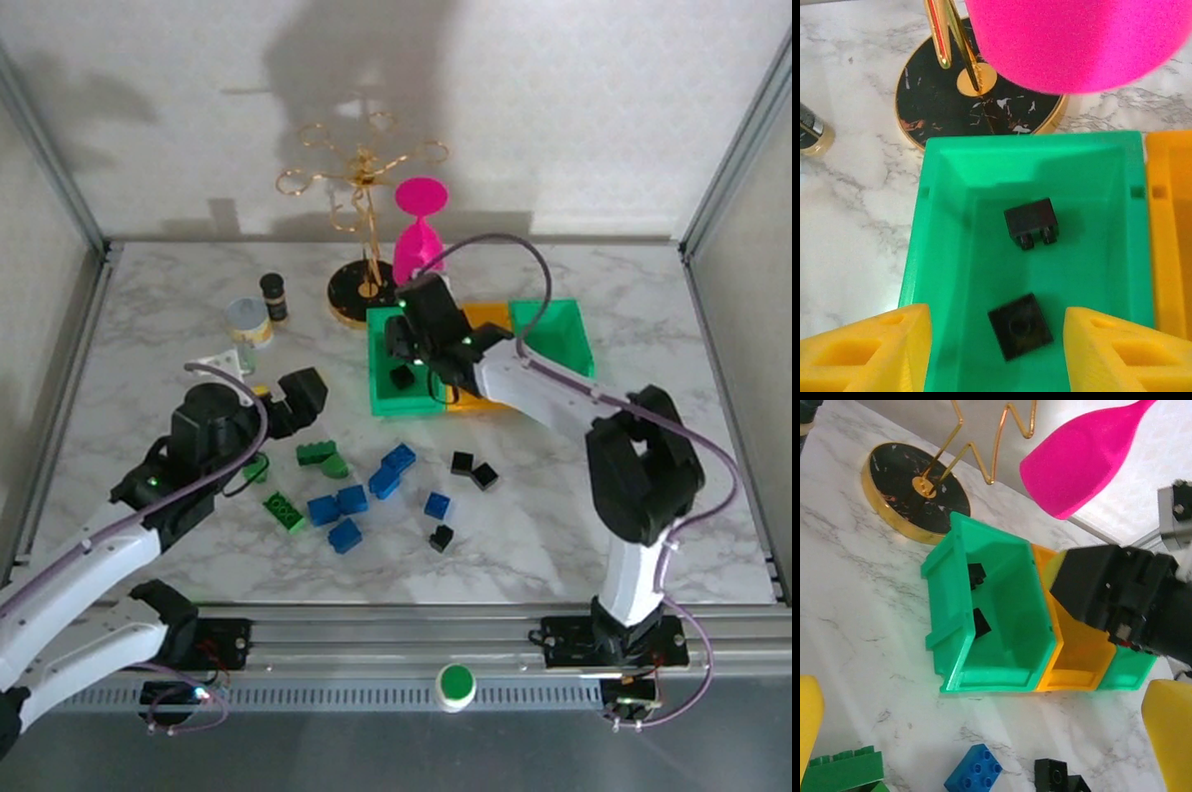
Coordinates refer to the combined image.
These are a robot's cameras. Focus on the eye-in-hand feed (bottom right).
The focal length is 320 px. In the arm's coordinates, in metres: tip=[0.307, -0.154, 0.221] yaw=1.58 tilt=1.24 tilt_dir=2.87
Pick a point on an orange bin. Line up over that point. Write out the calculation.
Orange bin: at (1078, 653)
Spot straight below the gripper: (818, 761)
Offset right in the picture ≈ 0.305 m
Offset up in the picture ≈ 0.167 m
Picture right, in the arm's axes = (cos(yaw), sin(yaw)) = (cos(1.58), sin(1.58)) = (-0.009, 1.000)
Picture up, in the arm's axes = (-sin(yaw), cos(yaw)) = (-1.000, -0.009)
Move = offset right × picture right + offset up × picture up = 0.305 × (-0.009, 1.000) + 0.167 × (-1.000, -0.009) = (-0.170, 0.303) m
Goal = tip + move = (0.307, -0.154) + (-0.170, 0.303) = (0.137, 0.149) m
Length of the move = √((-0.170)² + 0.303²) = 0.347 m
Already lined up (within 0.02 m)? 0.347 ≥ 0.02, so no
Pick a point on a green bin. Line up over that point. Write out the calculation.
Green bin: at (1005, 620)
Spot straight below the gripper: (818, 761)
Offset right in the picture ≈ 0.178 m
Offset up in the picture ≈ 0.179 m
Picture right, in the arm's axes = (cos(yaw), sin(yaw)) = (cos(1.58), sin(1.58)) = (-0.009, 1.000)
Picture up, in the arm's axes = (-sin(yaw), cos(yaw)) = (-1.000, -0.009)
Move = offset right × picture right + offset up × picture up = 0.178 × (-0.009, 1.000) + 0.179 × (-1.000, -0.009) = (-0.181, 0.176) m
Goal = tip + move = (0.307, -0.154) + (-0.181, 0.176) = (0.126, 0.022) m
Length of the move = √((-0.181)² + 0.176²) = 0.252 m
Already lined up (within 0.02 m)? 0.252 ≥ 0.02, so no
